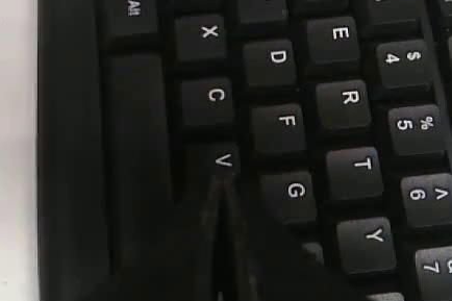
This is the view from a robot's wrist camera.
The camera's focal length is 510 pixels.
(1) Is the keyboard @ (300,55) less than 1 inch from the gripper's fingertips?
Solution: no
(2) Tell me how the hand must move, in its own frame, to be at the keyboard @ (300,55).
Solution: 2.4 cm to the right, then 3.3 cm up, then 4.3 cm forward
